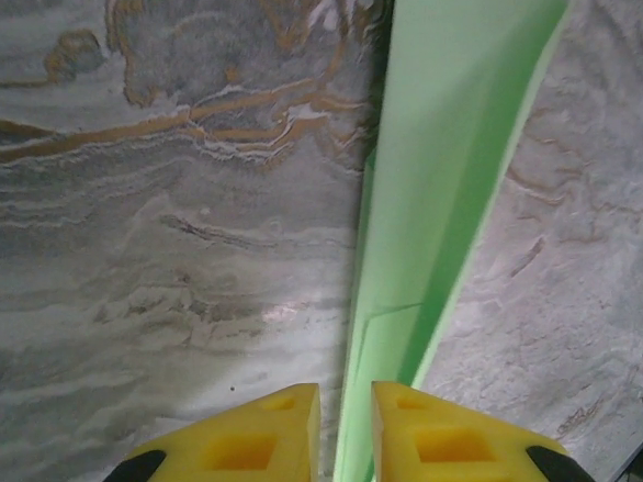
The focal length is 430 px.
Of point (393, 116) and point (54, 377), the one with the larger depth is point (393, 116).
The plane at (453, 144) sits 12.8 cm from the camera.
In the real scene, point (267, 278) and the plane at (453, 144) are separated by 6.9 cm, point to point.
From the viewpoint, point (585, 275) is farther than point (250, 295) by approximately 9.8 cm.
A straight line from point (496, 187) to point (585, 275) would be 9.4 cm long.
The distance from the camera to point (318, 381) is 11.9 cm.
